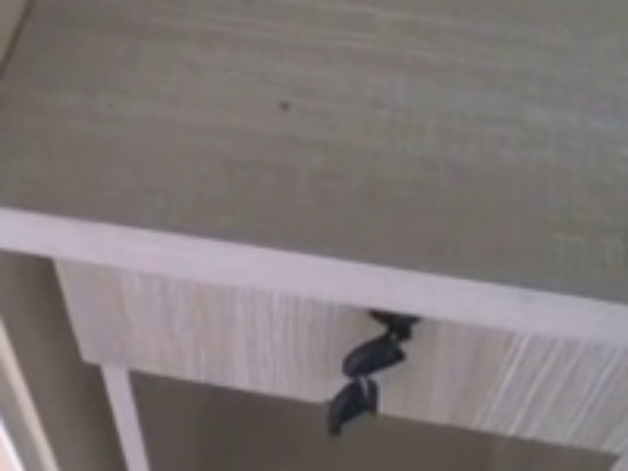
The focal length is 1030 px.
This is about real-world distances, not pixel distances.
* **the point at x=265, y=218 to the point at x=365, y=353 straight line:** 6.8 cm.
* **viewer distance to the point at x=365, y=353:** 37.8 cm.
* **more remote of the point at x=164, y=438 and the point at x=259, y=189:** The point at x=164, y=438.
* **real distance the point at x=617, y=124 to the point at x=259, y=189:** 13.4 cm.
